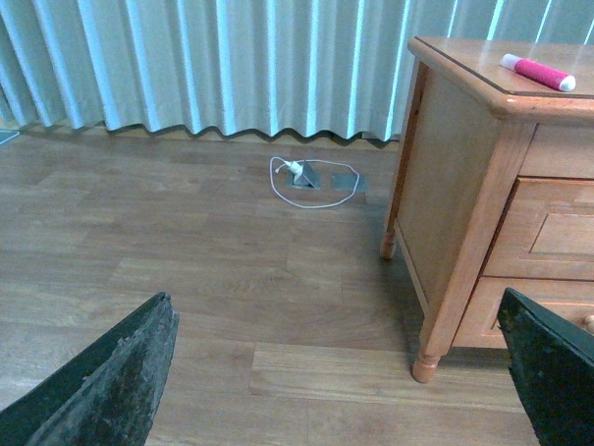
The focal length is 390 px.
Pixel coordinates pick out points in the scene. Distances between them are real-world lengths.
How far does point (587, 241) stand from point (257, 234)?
74.0 cm

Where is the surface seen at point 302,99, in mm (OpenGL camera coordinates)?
(23, 475, -1520)

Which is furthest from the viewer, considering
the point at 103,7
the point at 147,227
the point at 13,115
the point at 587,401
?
the point at 13,115

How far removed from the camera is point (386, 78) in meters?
1.478

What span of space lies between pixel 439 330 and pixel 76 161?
1.322 meters

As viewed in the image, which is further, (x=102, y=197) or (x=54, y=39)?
(x=54, y=39)

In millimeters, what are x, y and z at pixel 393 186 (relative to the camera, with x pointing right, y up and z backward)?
(219, 84, -895)

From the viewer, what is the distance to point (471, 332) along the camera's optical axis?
60.0 centimetres

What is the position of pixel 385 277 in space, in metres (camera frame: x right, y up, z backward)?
(0.213, -0.131, -0.943)

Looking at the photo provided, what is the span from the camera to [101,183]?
1256 mm

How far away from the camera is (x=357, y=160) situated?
4.947ft

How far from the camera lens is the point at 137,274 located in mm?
912

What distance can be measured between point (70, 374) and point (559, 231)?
56.4 centimetres

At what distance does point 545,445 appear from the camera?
0.084m

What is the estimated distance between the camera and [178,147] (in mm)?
1521

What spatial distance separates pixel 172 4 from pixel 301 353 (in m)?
1.240

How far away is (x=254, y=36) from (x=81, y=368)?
1527 mm

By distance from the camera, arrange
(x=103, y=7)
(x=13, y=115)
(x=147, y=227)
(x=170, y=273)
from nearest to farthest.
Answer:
(x=170, y=273), (x=147, y=227), (x=103, y=7), (x=13, y=115)

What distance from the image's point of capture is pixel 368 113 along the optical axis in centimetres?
159.5

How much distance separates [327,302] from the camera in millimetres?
866

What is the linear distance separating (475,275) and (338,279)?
1.406ft

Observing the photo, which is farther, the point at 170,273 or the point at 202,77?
the point at 202,77

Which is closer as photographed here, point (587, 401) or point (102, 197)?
point (587, 401)
